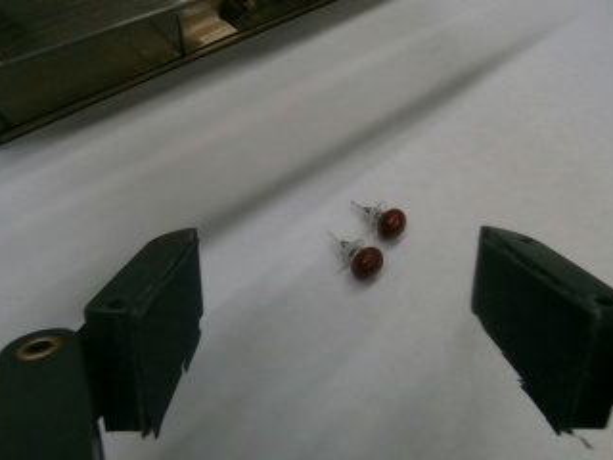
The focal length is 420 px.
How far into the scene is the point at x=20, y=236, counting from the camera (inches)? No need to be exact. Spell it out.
Five inches.

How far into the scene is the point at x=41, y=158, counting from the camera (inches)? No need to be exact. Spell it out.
Six inches.

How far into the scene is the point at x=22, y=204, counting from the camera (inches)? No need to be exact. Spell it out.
Five inches.

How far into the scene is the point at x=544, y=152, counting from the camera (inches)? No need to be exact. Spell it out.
Seven inches.

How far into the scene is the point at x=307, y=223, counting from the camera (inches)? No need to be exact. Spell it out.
Six inches.

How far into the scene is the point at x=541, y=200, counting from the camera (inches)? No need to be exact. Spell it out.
Six inches.

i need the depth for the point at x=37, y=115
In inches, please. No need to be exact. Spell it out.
Six inches.

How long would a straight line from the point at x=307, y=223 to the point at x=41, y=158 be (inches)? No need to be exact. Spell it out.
Four inches.

